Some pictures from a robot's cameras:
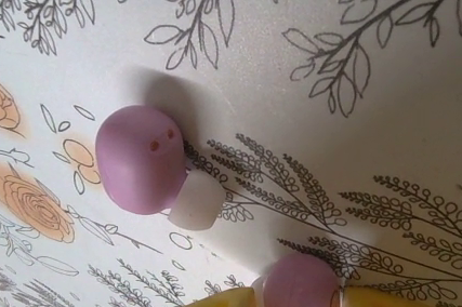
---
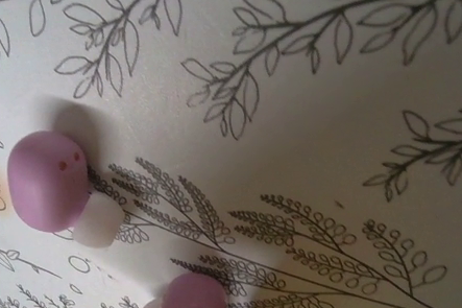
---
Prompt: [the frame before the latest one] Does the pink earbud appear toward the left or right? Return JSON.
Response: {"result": "left"}

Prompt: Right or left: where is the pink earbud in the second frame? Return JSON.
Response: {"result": "left"}

